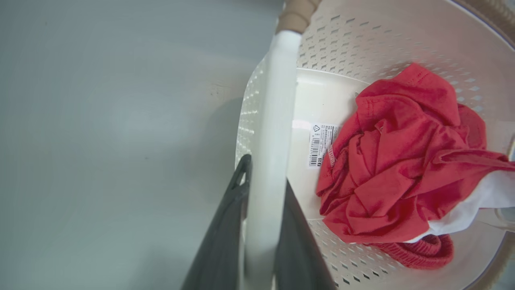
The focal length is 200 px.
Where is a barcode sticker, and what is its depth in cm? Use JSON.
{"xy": [324, 132], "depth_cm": 24.2}
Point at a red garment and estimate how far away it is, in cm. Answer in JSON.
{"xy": [408, 161], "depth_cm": 19.3}
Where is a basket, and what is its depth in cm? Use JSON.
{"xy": [356, 41], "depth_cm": 17.1}
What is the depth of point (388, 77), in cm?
22.9
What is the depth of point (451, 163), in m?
0.179
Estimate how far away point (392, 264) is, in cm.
20.4
